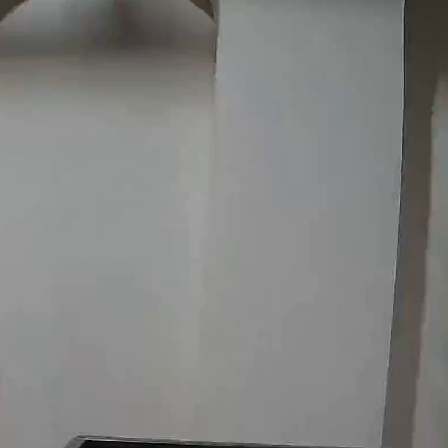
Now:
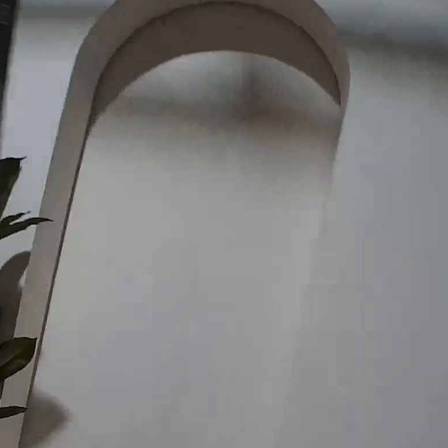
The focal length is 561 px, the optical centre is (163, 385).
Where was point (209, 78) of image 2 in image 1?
[76, 9]
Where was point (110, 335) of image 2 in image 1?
[19, 288]
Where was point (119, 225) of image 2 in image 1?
[8, 173]
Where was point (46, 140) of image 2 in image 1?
out of view
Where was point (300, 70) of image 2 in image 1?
out of view
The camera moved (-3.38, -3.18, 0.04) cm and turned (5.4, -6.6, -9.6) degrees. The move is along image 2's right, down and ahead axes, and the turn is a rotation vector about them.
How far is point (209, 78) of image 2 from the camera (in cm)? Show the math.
Match in image 1: (76, 9)
Lens distortion: too large to triangulate
Depth by eye ≈ 171.3 cm
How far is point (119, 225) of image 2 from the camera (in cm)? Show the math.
Match in image 1: (8, 173)
Lens distortion: too large to triangulate
Depth by eye ≈ 176.4 cm
